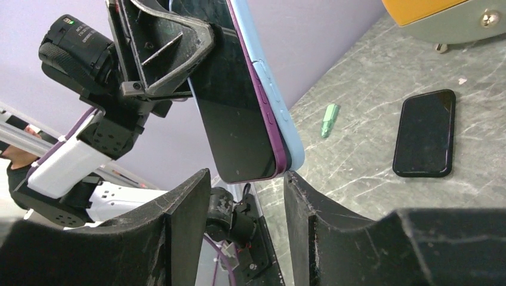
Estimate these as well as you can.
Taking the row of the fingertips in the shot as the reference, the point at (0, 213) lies below it.
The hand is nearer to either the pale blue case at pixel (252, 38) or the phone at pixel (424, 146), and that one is the pale blue case.
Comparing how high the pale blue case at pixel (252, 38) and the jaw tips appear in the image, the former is higher.
